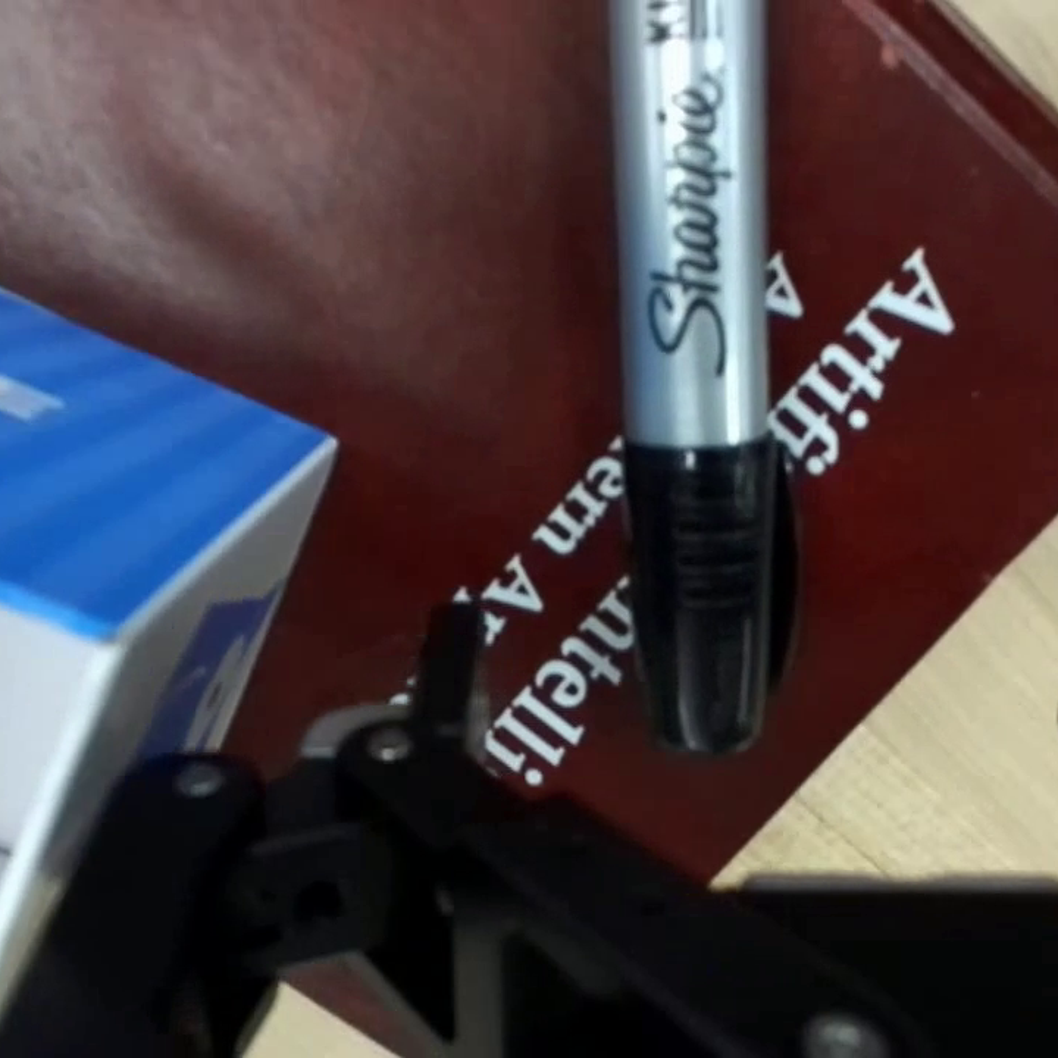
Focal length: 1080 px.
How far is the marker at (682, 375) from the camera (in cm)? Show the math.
Actual size ~ 2.0 cm
Endpoints: (625, 377), (768, 374)
Size in the image = sqrt((768 - 625)**2 + (377 - 374)**2) = 143 px
Depth = focal length * actual size / size in the image = 1080 * 2.0 / 143 = 15.1 cm
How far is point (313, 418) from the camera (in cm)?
17.1
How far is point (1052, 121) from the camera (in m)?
0.162
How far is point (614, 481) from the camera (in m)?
0.174
